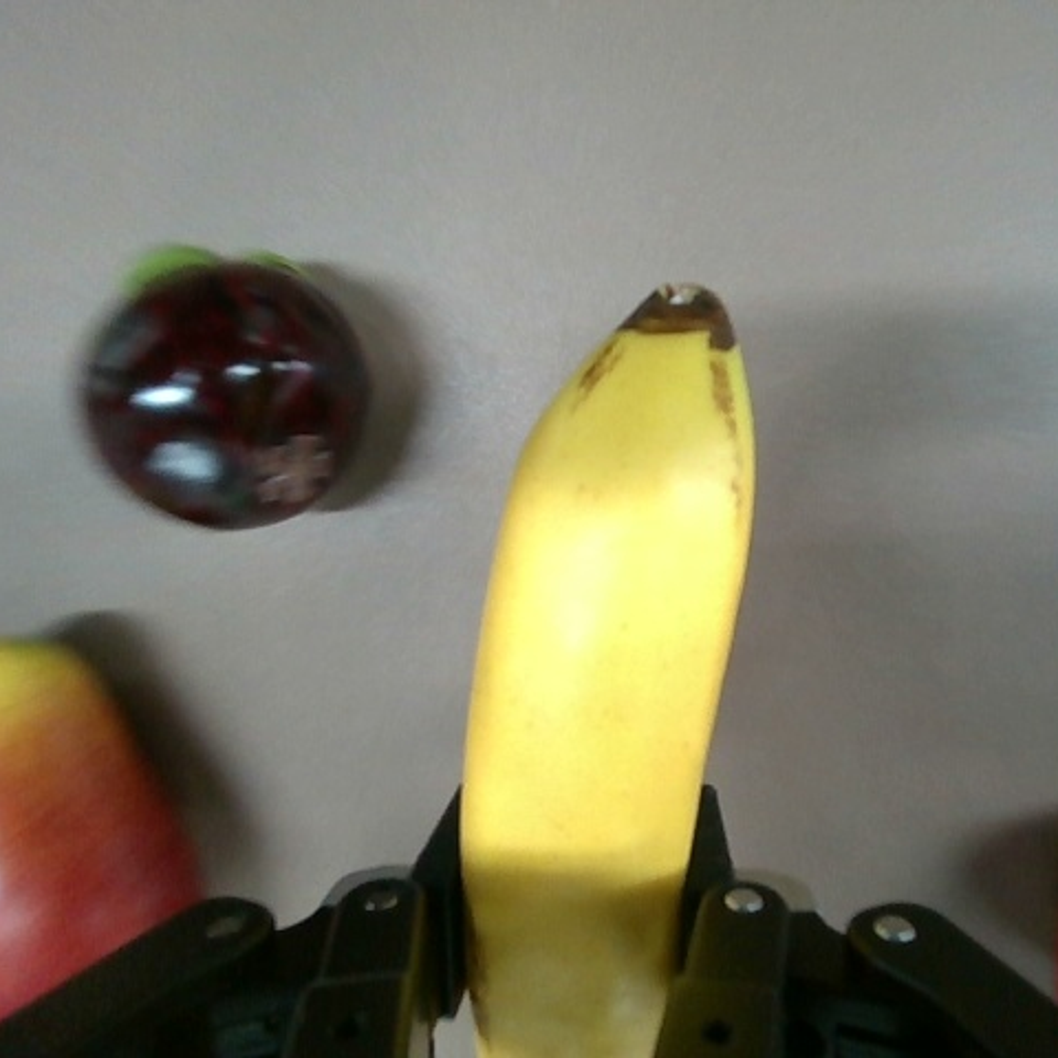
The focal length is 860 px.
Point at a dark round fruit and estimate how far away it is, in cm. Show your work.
Position in the image: (225, 395)
Edges: (154, 505), (301, 278)
Size in pixels = sqrt((301 - 154)^2 + (505 - 278)^2) = 270 px
Real size: about 5.9 cm
Distance = focal length * real size / size in pixels = 860 * 5.9 / 270 = 18.8 cm
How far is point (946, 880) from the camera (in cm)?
24.0
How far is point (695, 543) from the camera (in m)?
0.108
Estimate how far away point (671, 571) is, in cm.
10.8
